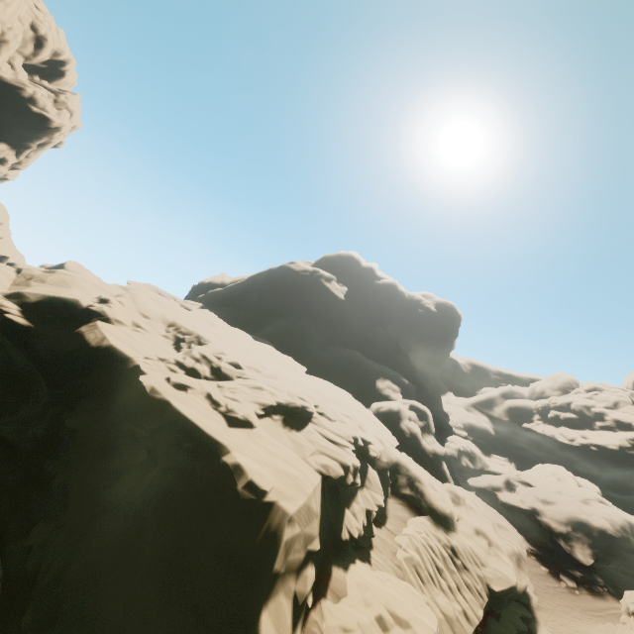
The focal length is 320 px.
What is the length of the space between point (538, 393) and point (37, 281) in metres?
88.1

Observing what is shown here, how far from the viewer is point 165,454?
1200 centimetres

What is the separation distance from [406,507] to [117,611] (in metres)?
18.9

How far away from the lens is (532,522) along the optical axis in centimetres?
3403

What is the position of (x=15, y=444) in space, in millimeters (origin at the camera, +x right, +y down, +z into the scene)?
(-12683, 5352, 13328)

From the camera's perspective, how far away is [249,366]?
837 inches

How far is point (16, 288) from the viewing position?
16.9 meters

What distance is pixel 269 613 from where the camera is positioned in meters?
9.66

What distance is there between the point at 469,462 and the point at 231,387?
53789 millimetres

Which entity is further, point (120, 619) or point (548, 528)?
point (548, 528)

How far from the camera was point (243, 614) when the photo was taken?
9305mm

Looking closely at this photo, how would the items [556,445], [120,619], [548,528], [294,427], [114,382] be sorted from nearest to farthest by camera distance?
1. [120,619]
2. [114,382]
3. [294,427]
4. [548,528]
5. [556,445]

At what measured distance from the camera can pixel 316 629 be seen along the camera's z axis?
1089 centimetres

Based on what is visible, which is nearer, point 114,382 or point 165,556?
point 165,556

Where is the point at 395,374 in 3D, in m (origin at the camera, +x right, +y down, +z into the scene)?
(11.28, 8.30, 45.41)

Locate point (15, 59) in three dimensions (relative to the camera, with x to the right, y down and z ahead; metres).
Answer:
(-41.48, -35.35, 43.59)

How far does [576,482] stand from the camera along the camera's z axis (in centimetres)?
3984

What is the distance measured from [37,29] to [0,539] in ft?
208

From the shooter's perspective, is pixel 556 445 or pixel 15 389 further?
pixel 556 445

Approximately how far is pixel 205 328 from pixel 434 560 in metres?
20.8

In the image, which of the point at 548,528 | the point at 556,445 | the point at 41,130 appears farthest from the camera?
the point at 556,445

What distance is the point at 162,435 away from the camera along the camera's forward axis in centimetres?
1252

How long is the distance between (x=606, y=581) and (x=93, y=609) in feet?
133
